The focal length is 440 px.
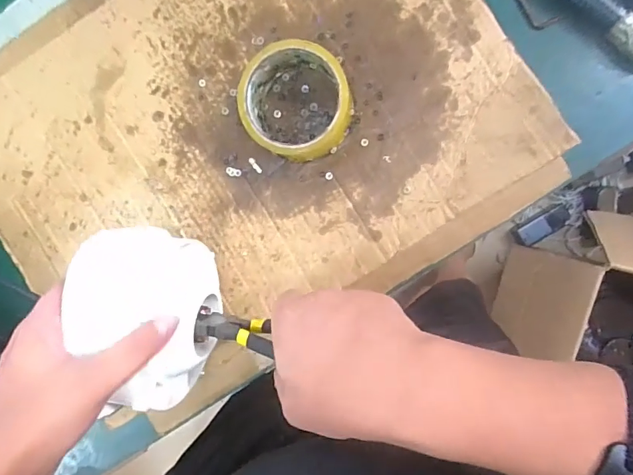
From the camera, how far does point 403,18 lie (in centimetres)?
37.5

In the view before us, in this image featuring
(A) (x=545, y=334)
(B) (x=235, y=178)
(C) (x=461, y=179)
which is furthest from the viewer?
(A) (x=545, y=334)

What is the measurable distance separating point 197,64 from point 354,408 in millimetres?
333

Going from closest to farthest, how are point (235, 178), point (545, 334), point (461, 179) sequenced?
point (461, 179)
point (235, 178)
point (545, 334)

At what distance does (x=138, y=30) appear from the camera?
409 millimetres

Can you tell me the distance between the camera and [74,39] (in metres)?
0.42

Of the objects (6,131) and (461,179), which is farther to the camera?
(6,131)

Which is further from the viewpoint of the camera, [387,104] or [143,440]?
[143,440]

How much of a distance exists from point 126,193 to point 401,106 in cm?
27.0

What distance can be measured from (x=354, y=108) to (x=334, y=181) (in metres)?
0.07

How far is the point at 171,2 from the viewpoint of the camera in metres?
0.40

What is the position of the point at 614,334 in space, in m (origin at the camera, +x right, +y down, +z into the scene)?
(0.662, 0.216, 0.933)

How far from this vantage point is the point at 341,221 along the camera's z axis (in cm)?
39.4

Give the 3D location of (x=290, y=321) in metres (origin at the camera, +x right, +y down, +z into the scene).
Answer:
(-0.015, 0.051, 0.262)

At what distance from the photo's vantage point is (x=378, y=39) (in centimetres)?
38.3

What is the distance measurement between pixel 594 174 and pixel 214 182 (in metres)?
0.97

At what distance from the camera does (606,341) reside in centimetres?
92.7

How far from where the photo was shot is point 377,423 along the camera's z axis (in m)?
0.21

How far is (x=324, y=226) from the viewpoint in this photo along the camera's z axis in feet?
1.30

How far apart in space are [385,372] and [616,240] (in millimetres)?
1262

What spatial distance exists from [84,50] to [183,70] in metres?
0.09

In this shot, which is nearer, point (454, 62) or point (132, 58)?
point (454, 62)

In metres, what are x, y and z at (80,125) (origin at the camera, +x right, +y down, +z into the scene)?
(-0.222, -0.105, 0.421)
